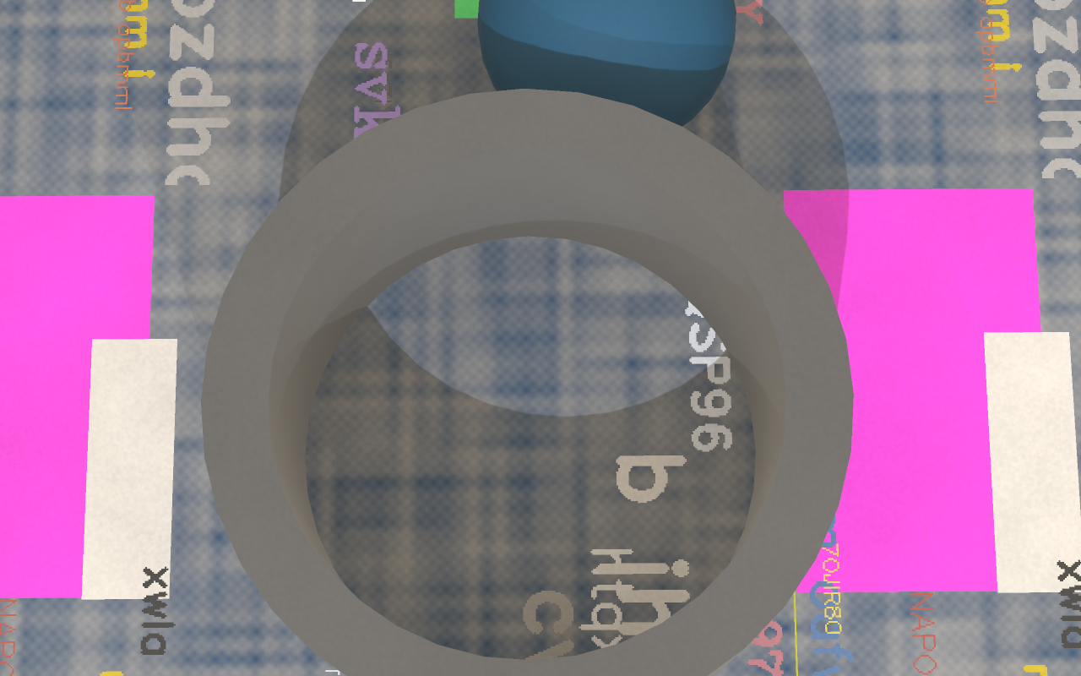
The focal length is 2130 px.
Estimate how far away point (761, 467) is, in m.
0.346
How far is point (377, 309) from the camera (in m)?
0.365
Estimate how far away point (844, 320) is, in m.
0.364
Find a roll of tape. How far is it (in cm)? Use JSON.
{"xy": [510, 191], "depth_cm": 34.1}
